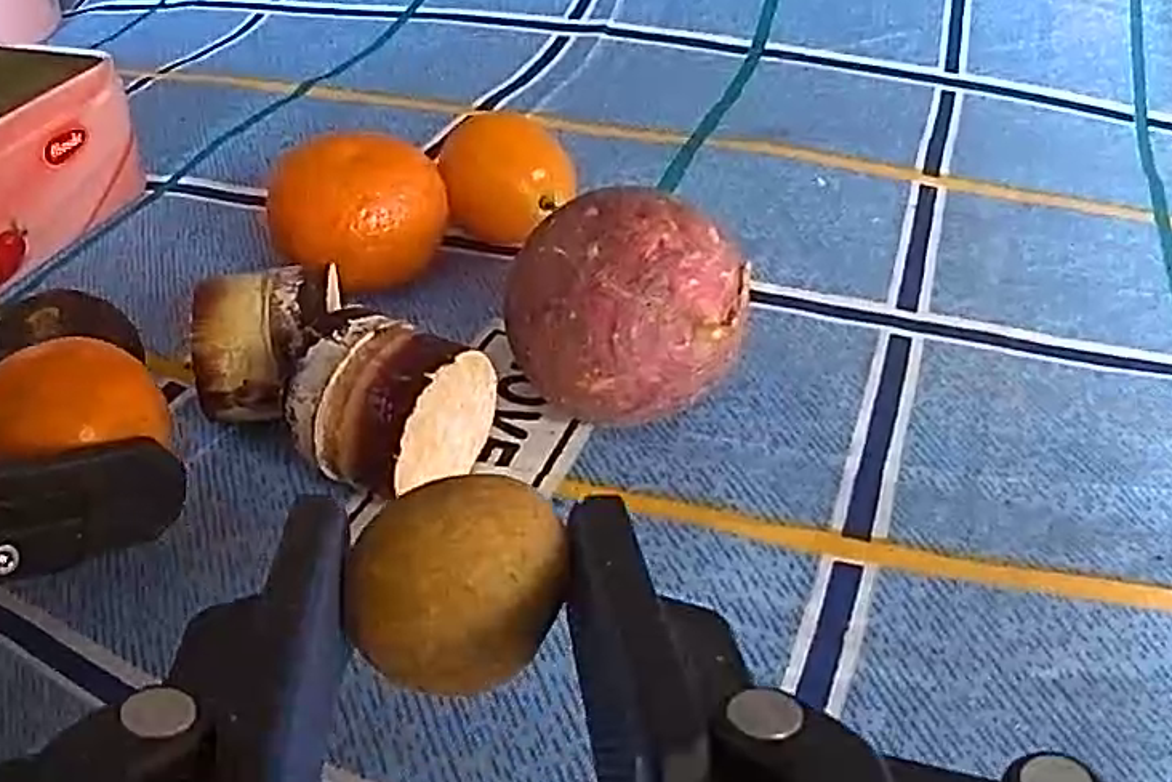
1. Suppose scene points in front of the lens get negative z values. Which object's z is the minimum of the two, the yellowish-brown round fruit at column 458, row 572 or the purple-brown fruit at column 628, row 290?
the purple-brown fruit
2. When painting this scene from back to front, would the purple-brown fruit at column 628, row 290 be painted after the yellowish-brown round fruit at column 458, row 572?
no
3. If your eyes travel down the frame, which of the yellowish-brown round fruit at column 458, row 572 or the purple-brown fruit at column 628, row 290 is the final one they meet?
the yellowish-brown round fruit
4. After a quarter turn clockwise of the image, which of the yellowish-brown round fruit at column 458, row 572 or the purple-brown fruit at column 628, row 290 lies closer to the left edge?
the yellowish-brown round fruit
